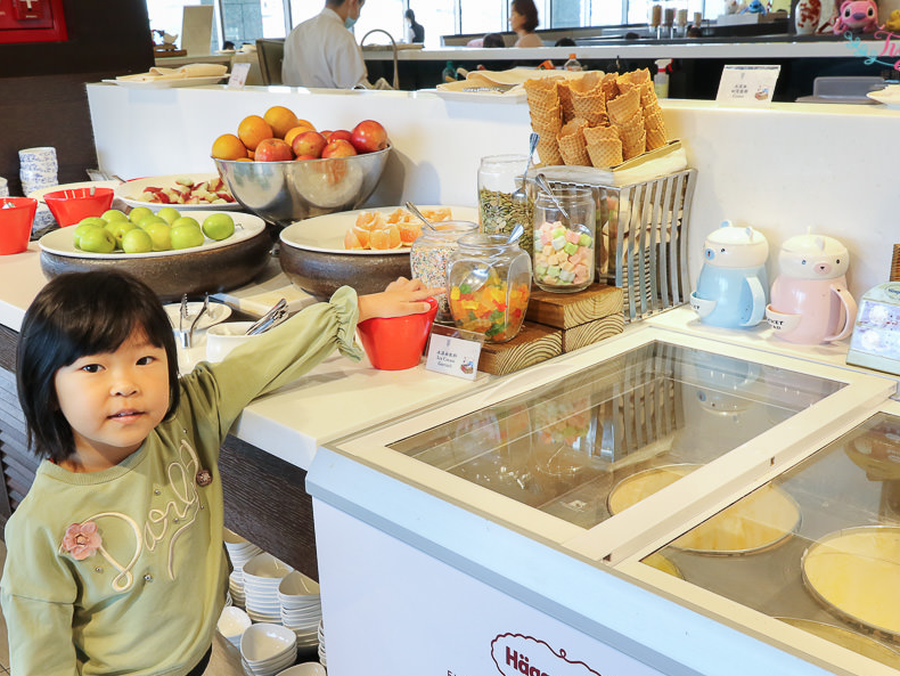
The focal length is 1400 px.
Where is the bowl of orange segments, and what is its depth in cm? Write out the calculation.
Location: (357, 246)
Edge pixels: (281, 267), (475, 214)
Span in pixels = √((475 − 281)² + (267 − 214)²) = 201 px
Actual span ≈ 34.2 cm
Depth = focal length × actual span ÷ span in pixels = 1400 × 34.2 ÷ 201 = 238.2 cm
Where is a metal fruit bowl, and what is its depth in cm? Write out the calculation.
Location: (302, 184)
Edge pixels: (229, 188), (382, 174)
Span in pixels = √((382 − 229)² + (188 − 174)²) = 154 px
Actual span ≈ 29.6 cm
Depth = focal length × actual span ÷ span in pixels = 1400 × 29.6 ÷ 154 = 269.1 cm
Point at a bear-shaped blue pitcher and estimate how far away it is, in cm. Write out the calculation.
Location: (733, 278)
Edge pixels: (725, 327), (739, 227)
Span in pixels = √((739 − 725)² + (327 − 227)²) = 101 px
Actual span ≈ 15.8 cm
Depth = focal length × actual span ÷ span in pixels = 1400 × 15.8 ÷ 101 = 219.0 cm
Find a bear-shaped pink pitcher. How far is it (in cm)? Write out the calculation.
Location: (811, 292)
Edge pixels: (809, 343), (815, 235)
Span in pixels = √((815 − 809)² + (343 − 235)²) = 108 px
Actual span ≈ 16.3 cm
Depth = focal length × actual span ÷ span in pixels = 1400 × 16.3 ÷ 108 = 211.3 cm
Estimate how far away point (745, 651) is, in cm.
148.0
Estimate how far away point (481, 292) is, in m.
2.056
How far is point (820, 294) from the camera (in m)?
2.097
